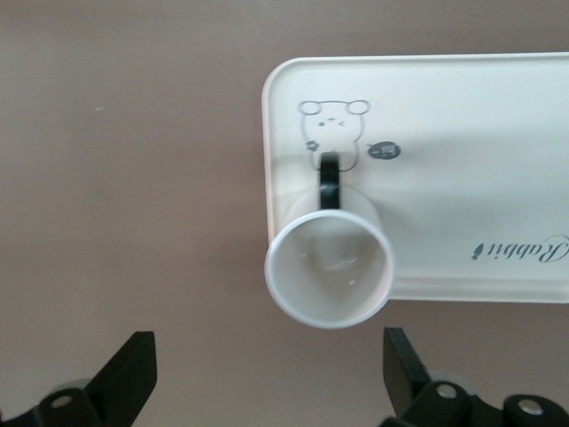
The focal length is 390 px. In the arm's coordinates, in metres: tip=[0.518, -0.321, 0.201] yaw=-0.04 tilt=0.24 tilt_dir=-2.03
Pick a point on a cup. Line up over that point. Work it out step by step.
Cup: at (329, 264)
Where the gripper would land: (301, 214)
Offset right in the picture ~ 0.022 m
Offset up in the picture ~ -0.070 m
Picture right, in the arm's axes = (cos(yaw), sin(yaw)) = (cos(-0.04), sin(-0.04)) = (0.999, -0.040)
Picture up, in the arm's axes = (-sin(yaw), cos(yaw)) = (0.040, 0.999)
Move = offset right * picture right + offset up * picture up = 0.022 * (0.999, -0.040) + (-0.070) * (0.040, 0.999) = (0.019, -0.071) m
Target = tip + move = (0.518, -0.321) + (0.019, -0.071) = (0.537, -0.392) m
Length of the move = sqrt(0.019**2 + (-0.071)**2) = 0.073 m
Lined up to begin with (within 0.02 m)? 0.073 >= 0.02, so no
